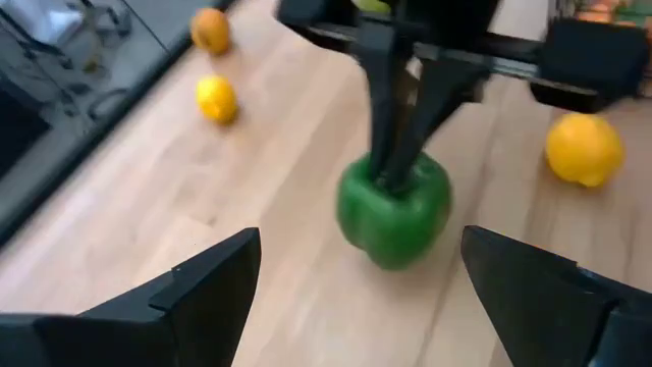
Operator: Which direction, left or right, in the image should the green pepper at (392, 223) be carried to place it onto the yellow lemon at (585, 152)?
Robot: right
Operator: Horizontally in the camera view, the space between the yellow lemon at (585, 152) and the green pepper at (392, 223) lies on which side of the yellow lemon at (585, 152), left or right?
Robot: left
